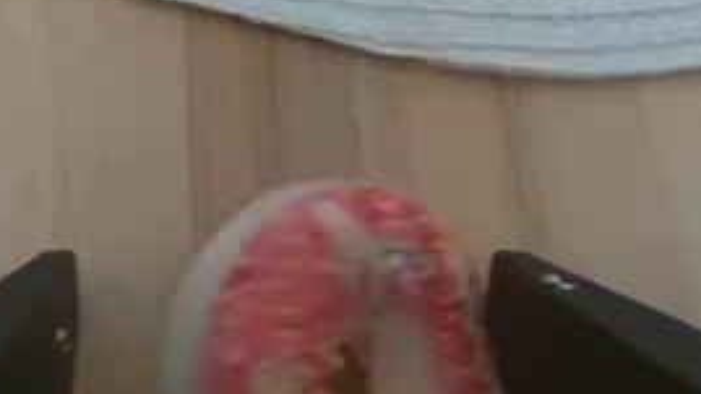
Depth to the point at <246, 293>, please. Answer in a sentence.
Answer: It's 10.4 cm away.
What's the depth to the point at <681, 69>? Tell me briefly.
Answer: Somewhere near 14.0 cm.
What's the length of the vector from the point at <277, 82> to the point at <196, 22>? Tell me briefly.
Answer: Roughly 1.6 cm.
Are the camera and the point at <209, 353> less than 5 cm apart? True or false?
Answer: false
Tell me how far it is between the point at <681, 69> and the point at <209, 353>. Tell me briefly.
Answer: About 8.7 cm apart.
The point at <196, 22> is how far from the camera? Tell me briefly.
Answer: 12.9 cm.
